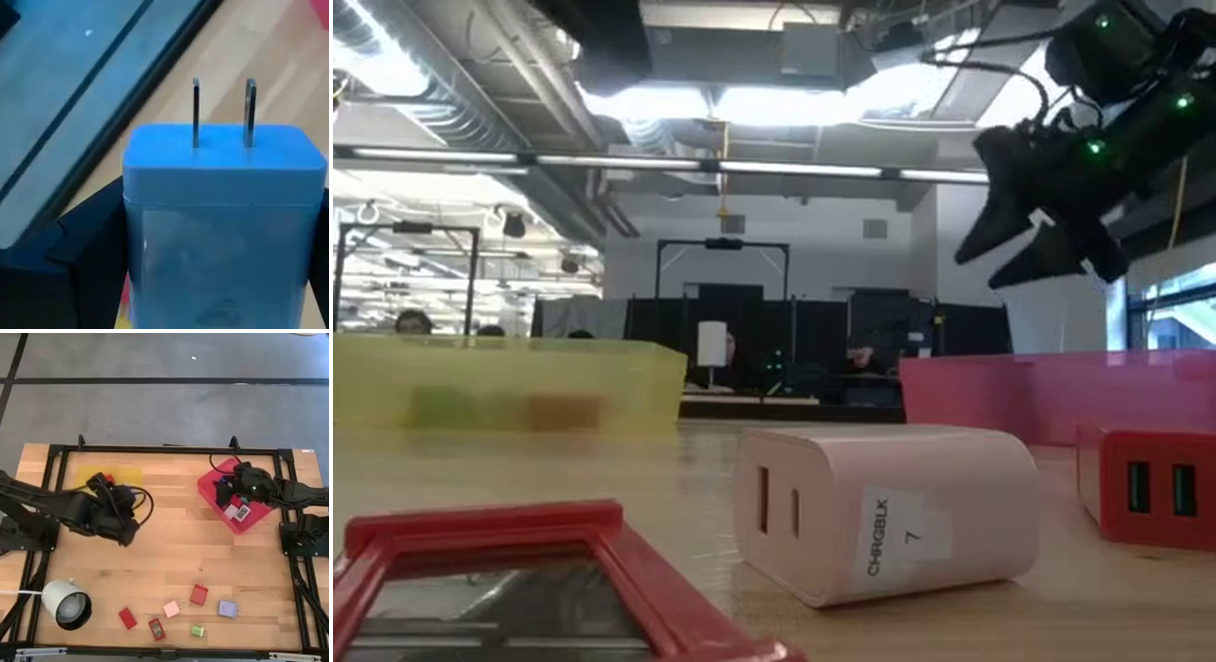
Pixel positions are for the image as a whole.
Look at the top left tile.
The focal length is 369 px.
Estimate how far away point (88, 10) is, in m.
2.254
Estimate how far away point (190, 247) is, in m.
0.084
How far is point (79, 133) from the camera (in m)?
1.833
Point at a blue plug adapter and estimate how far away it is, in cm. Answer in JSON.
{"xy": [221, 203], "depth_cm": 8.0}
